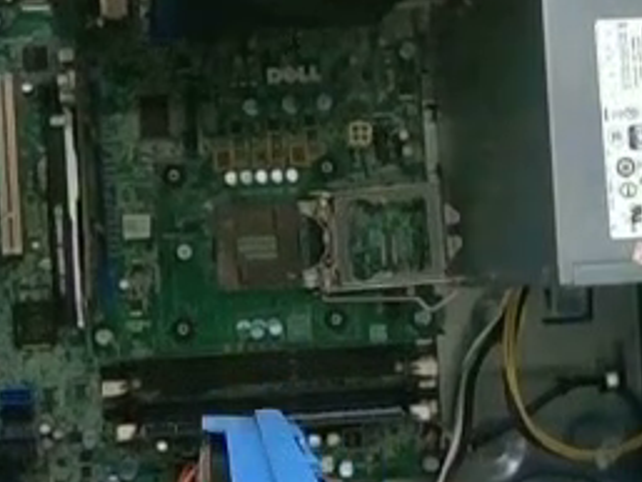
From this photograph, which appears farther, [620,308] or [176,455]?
[620,308]

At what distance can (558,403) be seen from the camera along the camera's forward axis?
0.51 m

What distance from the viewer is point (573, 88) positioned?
0.36 m

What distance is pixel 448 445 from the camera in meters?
0.49

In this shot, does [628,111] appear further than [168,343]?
No

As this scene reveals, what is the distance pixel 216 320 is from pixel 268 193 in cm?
6.7

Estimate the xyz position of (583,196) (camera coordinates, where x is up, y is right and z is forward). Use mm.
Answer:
(15, 92, 362)

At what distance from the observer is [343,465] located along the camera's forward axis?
0.48 metres

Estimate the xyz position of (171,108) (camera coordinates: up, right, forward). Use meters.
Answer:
(0.064, -0.074, 0.484)

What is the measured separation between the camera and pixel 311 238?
0.49 meters

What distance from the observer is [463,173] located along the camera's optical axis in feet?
1.53

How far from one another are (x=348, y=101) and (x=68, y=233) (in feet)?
0.53

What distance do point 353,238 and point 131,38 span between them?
0.15 meters

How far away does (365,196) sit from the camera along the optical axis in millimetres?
489

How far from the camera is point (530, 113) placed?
38.1cm

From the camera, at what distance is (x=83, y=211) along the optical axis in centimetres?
40.6

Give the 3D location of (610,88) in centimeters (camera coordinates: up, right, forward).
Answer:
(5.4, 10.2, 36.5)

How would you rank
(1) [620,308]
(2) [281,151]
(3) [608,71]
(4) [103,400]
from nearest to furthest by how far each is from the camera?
(3) [608,71], (4) [103,400], (2) [281,151], (1) [620,308]

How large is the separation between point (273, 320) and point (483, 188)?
11.9 centimetres

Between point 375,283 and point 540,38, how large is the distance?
0.15 m

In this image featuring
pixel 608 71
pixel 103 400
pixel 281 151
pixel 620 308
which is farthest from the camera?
pixel 620 308

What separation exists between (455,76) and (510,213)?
0.09m

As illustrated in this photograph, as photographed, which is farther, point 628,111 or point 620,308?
point 620,308
